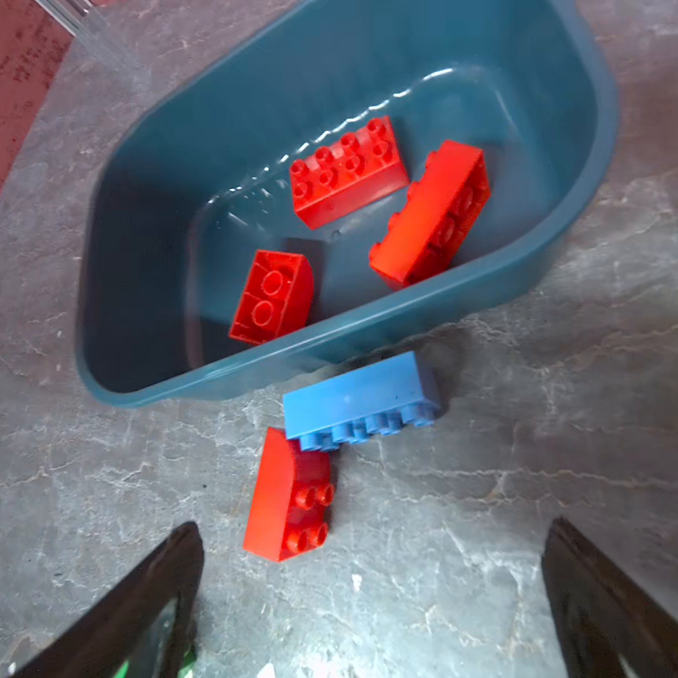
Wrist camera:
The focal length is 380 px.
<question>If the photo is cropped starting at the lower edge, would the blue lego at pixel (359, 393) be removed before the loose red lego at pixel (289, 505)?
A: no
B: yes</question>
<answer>A: no</answer>
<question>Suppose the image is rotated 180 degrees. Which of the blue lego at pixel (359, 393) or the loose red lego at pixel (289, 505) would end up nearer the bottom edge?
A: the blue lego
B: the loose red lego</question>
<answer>A: the blue lego</answer>
